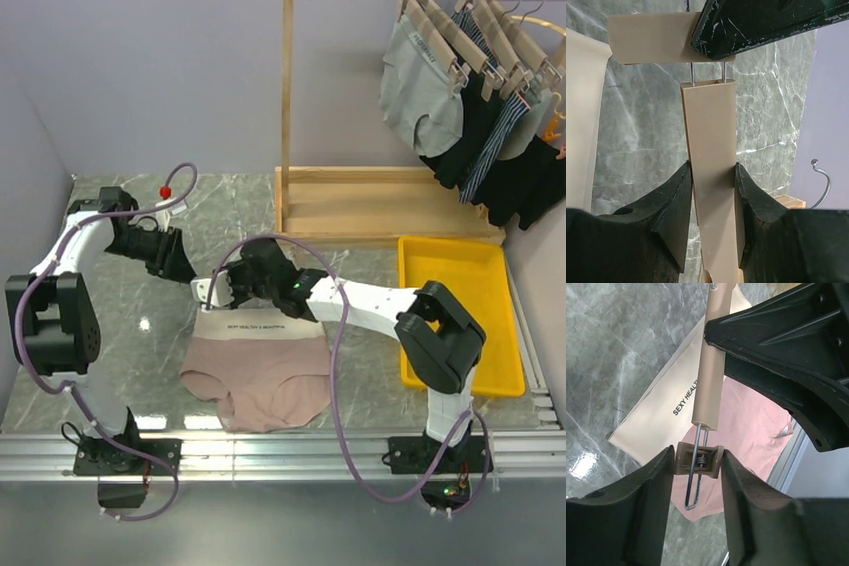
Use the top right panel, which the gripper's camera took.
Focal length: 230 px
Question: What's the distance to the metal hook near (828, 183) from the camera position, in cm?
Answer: 47.8cm

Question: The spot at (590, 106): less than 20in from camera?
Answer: yep

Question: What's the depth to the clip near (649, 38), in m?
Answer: 0.104m

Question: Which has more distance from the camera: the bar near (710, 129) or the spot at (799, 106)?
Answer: the spot at (799, 106)

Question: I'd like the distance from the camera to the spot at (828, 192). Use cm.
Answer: 47.7cm

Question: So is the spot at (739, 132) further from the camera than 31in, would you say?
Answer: nope

